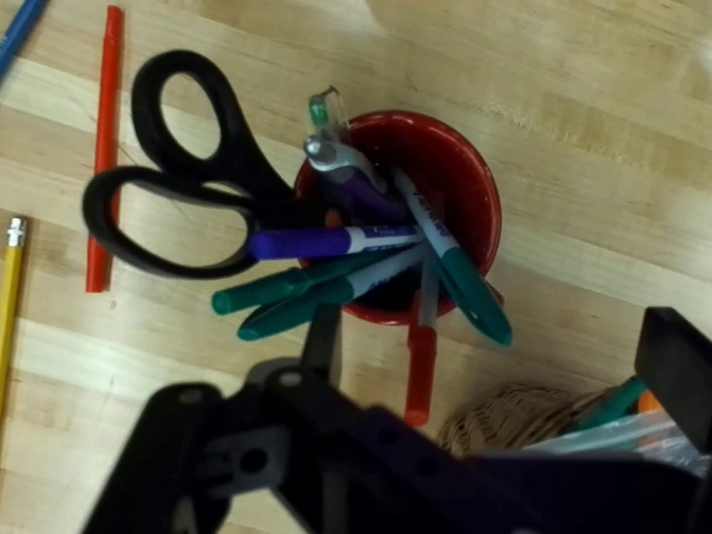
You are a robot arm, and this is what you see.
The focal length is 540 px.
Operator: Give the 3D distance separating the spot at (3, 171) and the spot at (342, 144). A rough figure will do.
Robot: 21 centimetres
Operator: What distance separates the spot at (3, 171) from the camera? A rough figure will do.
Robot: 30 centimetres
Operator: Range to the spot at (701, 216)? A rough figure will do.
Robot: 33 centimetres
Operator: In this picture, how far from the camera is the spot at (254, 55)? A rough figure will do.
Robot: 31 centimetres
